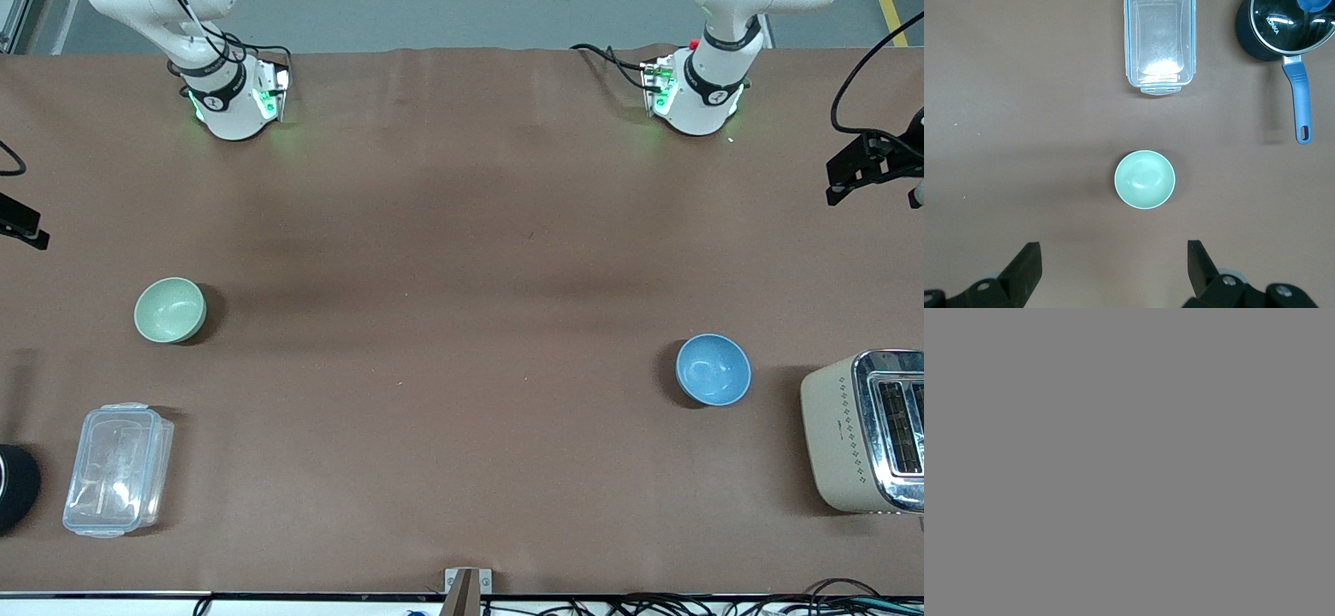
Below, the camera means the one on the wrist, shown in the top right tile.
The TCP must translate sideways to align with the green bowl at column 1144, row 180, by 0.047 m right.
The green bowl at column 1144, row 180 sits 0.598 m from the camera.
